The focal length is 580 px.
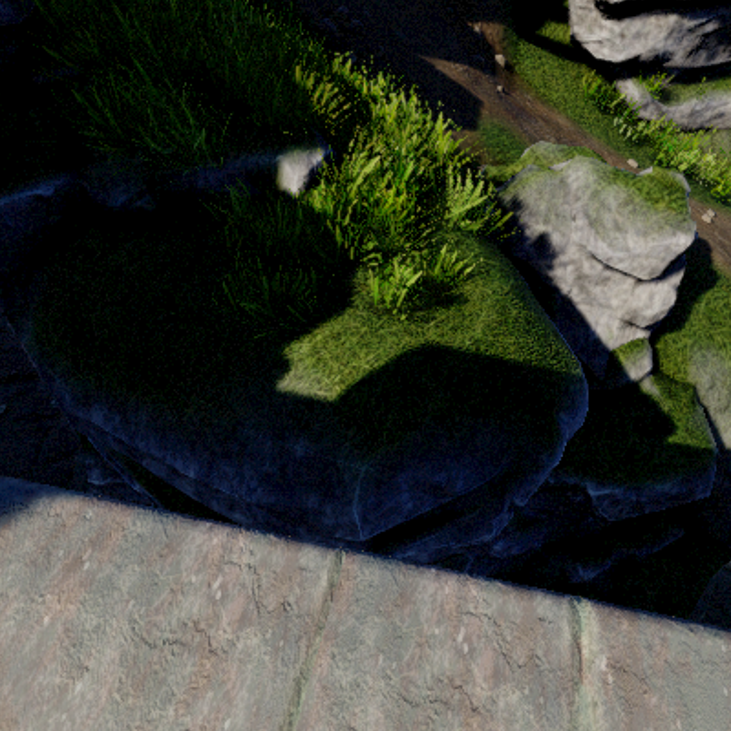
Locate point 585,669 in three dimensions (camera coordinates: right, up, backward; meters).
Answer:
(0.51, -0.70, -1.26)

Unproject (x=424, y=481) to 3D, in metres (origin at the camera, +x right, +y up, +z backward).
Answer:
(0.59, -1.14, -5.53)

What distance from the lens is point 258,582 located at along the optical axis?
140cm

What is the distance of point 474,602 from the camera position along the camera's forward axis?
1.37 metres

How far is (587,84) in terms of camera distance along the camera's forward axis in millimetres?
15761

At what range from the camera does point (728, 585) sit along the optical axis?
1.98m

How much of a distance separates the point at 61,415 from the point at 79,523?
0.96 meters

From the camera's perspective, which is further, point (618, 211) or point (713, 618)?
point (618, 211)

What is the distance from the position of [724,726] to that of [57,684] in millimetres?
1456

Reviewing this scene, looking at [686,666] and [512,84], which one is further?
[512,84]

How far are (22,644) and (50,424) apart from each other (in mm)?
1139

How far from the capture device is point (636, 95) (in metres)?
15.5

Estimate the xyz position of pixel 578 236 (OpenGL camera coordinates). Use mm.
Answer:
(3362, 1981, -9158)

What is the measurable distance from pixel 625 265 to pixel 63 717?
945 cm

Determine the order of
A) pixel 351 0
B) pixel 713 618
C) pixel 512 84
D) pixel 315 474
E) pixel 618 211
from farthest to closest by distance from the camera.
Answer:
pixel 512 84 → pixel 351 0 → pixel 618 211 → pixel 315 474 → pixel 713 618

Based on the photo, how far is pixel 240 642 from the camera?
4.28 feet

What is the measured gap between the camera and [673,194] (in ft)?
30.2

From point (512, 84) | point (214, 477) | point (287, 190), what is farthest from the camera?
point (512, 84)

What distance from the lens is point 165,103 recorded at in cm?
712

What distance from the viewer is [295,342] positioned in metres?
5.99

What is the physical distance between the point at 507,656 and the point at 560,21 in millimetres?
18139

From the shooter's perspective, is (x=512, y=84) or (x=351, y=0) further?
(x=512, y=84)

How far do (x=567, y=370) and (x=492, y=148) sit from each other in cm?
632
